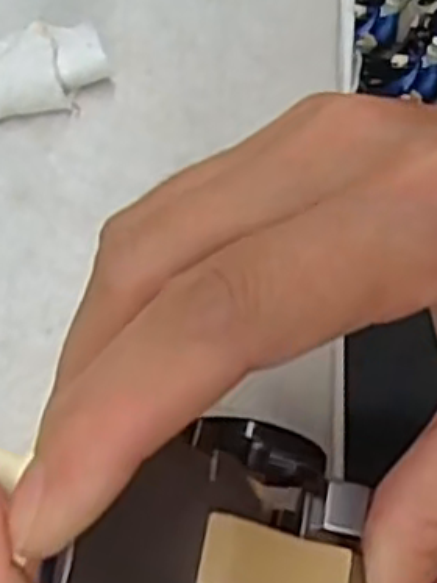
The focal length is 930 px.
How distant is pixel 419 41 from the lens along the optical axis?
0.546 metres

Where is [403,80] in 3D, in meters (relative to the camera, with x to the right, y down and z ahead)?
(0.109, -0.124, 0.538)

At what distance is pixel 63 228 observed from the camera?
0.257m

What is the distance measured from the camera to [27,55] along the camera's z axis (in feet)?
0.882

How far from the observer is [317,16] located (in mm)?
285

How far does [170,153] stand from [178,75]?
0.027 metres

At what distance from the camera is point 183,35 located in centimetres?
28.3

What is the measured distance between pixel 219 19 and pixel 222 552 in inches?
7.20

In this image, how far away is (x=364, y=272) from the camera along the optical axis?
0.427 ft

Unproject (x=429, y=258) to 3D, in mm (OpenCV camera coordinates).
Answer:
(30, -5, 133)

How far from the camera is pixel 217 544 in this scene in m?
0.151

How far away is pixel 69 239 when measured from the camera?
256 millimetres

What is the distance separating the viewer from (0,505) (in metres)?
0.131

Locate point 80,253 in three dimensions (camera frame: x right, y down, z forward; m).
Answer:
(-0.038, -0.011, 0.255)

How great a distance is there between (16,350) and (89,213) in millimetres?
43

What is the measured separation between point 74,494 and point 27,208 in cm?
14.6

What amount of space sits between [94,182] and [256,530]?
13.5cm
